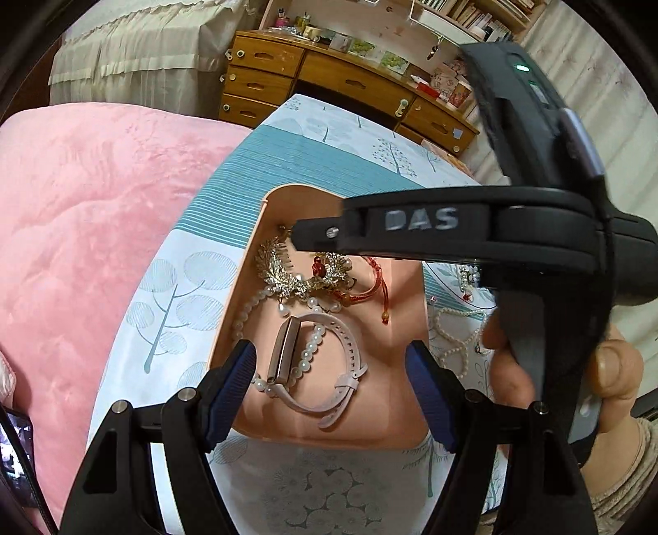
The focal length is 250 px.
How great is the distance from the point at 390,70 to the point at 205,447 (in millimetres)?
1636

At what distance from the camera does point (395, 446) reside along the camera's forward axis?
0.121 meters

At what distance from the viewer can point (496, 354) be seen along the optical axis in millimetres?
84

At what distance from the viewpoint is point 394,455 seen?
150mm

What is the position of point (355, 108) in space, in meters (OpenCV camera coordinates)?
(0.121, -0.757, 0.930)

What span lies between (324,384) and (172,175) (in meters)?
0.433

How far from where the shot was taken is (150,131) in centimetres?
40.3

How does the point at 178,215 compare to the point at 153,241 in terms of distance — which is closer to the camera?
the point at 153,241

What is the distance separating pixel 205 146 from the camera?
1.411 ft

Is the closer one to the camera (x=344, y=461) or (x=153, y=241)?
(x=344, y=461)

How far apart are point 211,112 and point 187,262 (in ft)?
4.128

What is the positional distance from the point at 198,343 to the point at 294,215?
0.130m

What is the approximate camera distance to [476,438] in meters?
0.054

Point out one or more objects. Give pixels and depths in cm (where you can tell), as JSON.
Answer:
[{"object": "pearl necklace", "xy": [457, 342]}, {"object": "gold leaf hair comb", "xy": [284, 275], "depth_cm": 18.4}, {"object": "pink watch band", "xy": [329, 371]}, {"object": "red cord bracelet", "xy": [366, 287]}, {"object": "pearl bracelet", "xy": [309, 350]}, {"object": "pink open box", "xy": [247, 254], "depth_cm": 14.6}]

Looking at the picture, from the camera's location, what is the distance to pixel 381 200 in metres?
0.077

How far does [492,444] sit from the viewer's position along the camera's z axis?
5.0 cm

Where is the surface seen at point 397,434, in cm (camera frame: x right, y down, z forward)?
(4.8, 10.6, 14.5)
